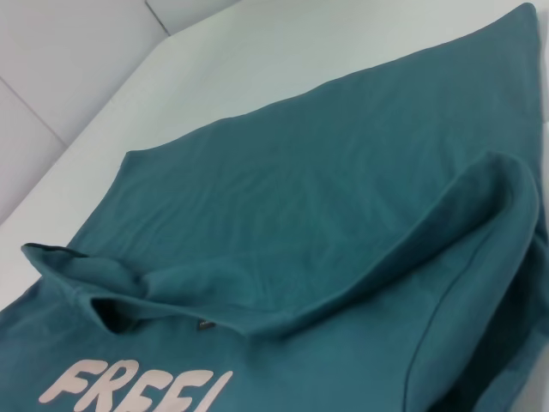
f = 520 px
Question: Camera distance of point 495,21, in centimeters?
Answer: Roughly 47.5cm

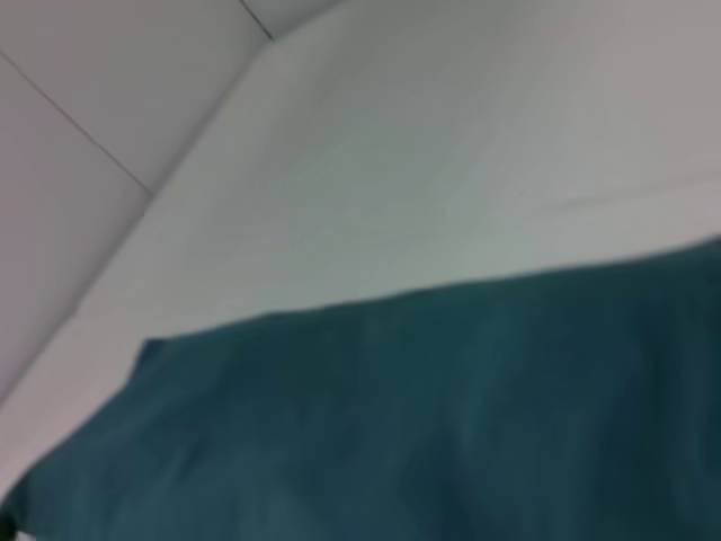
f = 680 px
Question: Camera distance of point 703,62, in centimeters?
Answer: Roughly 43.7cm

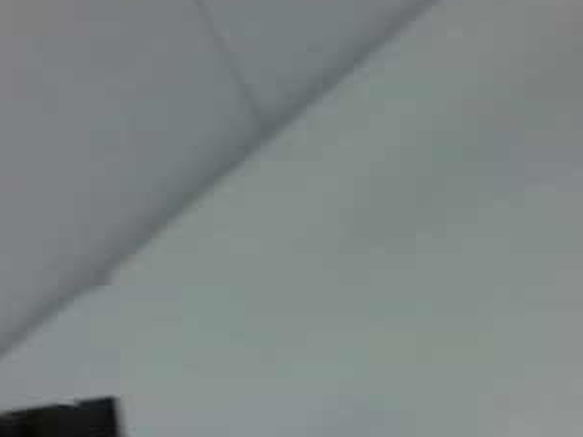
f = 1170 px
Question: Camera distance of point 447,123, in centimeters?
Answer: Roughly 85.1cm

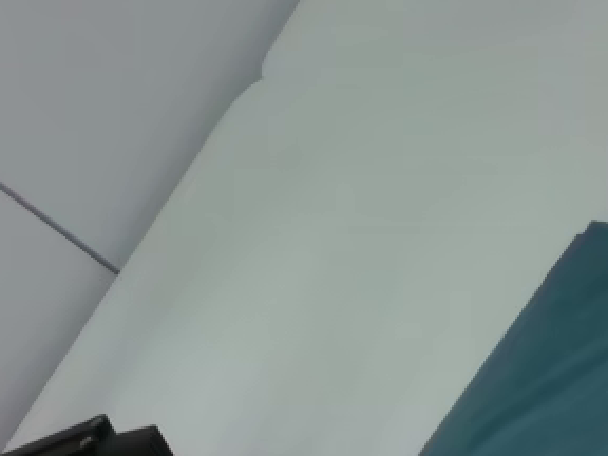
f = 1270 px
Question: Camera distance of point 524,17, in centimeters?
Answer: Roughly 61.5cm

